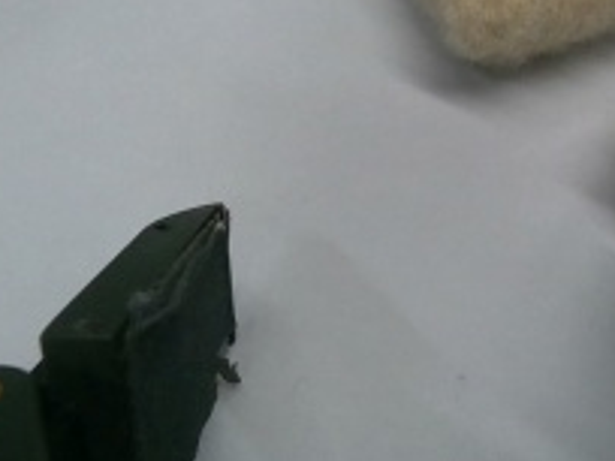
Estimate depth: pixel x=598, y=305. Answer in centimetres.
10.2
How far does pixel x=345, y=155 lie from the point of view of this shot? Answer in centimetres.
12.1
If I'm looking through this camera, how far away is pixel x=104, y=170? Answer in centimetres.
12.8
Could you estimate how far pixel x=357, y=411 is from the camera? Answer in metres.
0.100
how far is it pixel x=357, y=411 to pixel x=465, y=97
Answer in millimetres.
62
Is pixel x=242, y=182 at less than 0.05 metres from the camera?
No
